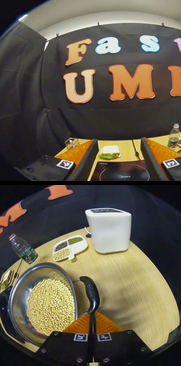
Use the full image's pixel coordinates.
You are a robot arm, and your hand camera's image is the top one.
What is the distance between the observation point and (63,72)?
85.3cm

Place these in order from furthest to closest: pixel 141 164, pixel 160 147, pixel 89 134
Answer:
1. pixel 89 134
2. pixel 141 164
3. pixel 160 147

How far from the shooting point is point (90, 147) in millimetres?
107

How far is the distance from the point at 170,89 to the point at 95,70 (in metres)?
0.616

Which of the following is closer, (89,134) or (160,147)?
(160,147)

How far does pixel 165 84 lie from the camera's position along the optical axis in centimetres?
52.3

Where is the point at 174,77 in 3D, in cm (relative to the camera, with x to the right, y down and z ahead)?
(62.9, -13.2, 49.2)

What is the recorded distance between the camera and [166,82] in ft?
1.707

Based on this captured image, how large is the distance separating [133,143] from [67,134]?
0.631 m

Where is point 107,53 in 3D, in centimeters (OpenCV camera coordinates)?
(12.1, -35.2, 70.8)

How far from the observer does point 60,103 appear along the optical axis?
0.845m

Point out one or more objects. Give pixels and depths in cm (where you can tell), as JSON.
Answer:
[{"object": "wire basket", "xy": [71, 143]}, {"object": "induction cooktop", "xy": [121, 178]}, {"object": "sandwich", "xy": [108, 152], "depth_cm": 40.6}]

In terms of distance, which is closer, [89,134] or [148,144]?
[148,144]

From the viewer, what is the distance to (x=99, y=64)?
2.376 feet

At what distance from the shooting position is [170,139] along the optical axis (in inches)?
11.42

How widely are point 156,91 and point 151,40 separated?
538 mm

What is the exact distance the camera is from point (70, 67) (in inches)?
32.69

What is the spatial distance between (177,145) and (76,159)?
22.20 inches
